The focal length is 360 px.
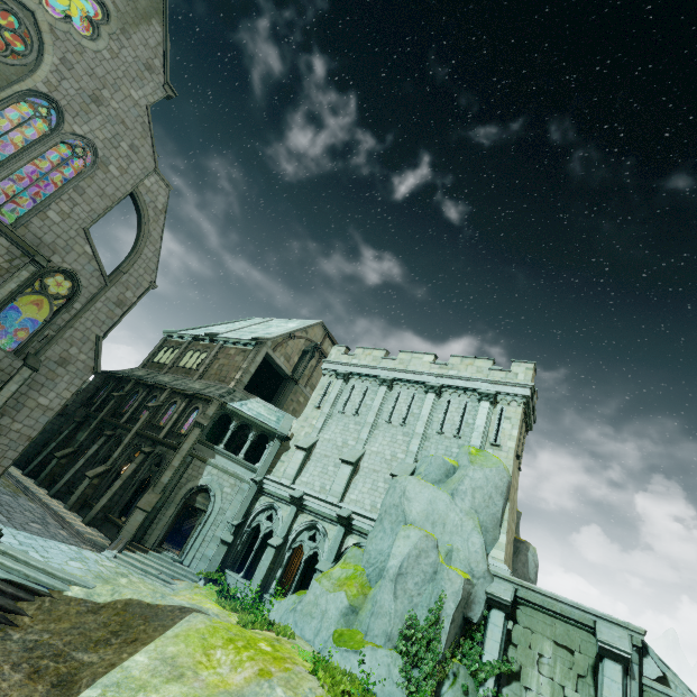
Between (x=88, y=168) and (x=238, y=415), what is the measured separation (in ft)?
56.2

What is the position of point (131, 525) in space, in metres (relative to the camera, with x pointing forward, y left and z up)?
(18.69, 11.27, -9.26)

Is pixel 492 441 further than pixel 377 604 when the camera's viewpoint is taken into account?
Yes

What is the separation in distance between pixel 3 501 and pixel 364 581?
18088mm

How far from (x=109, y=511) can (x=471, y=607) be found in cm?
1956

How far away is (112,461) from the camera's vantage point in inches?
904

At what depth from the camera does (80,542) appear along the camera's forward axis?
17189mm

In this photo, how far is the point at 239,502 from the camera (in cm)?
2129

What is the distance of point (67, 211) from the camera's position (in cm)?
2034

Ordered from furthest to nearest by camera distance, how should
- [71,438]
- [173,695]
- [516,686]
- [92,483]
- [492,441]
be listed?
[71,438]
[92,483]
[492,441]
[516,686]
[173,695]

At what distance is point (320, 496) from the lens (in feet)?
64.7

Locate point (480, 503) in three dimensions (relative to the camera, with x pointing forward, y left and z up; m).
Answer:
(15.88, -5.88, -6.87)

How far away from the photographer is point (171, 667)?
9469 mm

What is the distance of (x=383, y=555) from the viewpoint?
51.1ft

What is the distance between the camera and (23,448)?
19383 mm

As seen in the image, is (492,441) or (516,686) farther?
(492,441)

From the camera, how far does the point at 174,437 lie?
74.5 feet

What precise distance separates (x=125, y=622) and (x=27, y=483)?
60.2 feet

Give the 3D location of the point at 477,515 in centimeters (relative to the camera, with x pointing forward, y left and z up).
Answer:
(1560, -563, -728)

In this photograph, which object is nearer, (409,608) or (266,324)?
(409,608)

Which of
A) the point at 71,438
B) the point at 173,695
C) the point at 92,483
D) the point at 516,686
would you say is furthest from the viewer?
the point at 71,438

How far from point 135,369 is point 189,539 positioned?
57.6ft

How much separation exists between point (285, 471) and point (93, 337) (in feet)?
46.6
